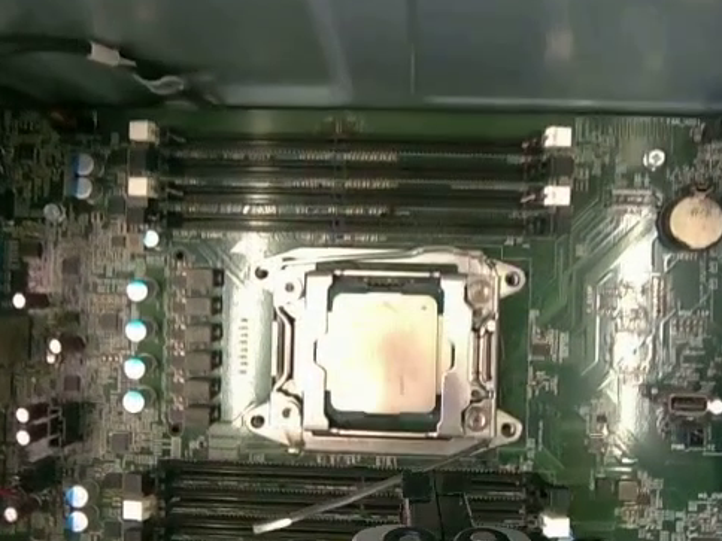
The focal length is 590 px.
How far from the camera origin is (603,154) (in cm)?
21.6

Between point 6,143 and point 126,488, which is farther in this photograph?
point 6,143

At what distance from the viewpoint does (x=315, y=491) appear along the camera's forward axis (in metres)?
0.221

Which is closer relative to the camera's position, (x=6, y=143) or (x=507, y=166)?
(x=507, y=166)

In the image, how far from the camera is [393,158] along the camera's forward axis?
221 mm

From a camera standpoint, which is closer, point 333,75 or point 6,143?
point 333,75

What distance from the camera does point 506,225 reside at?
21.7cm

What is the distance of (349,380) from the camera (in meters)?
0.215

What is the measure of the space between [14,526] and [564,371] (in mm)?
217

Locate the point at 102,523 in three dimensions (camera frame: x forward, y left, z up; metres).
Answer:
(0.229, 0.098, -0.096)

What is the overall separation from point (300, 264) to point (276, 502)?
89 millimetres

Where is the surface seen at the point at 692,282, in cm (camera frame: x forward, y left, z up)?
(21.2, -12.3, -0.4)

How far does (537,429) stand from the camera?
21.6 centimetres

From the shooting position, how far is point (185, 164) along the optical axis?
0.739 ft

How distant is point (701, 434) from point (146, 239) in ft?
0.701

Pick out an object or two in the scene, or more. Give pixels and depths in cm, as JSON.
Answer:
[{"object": "cover", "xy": [488, 355], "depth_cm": 21.2}, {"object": "cpu", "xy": [379, 352], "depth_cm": 21.4}, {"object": "thin lever", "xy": [333, 502], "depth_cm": 21.9}]

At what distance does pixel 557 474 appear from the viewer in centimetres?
21.5

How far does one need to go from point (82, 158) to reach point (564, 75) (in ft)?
0.570
